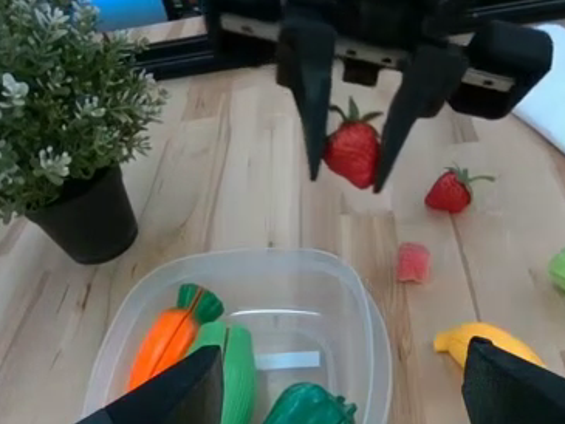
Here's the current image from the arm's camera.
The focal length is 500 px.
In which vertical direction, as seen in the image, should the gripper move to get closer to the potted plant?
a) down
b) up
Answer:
b) up
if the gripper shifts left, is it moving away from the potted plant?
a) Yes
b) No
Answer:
b) No
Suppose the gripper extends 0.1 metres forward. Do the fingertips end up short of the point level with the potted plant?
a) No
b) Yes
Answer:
b) Yes
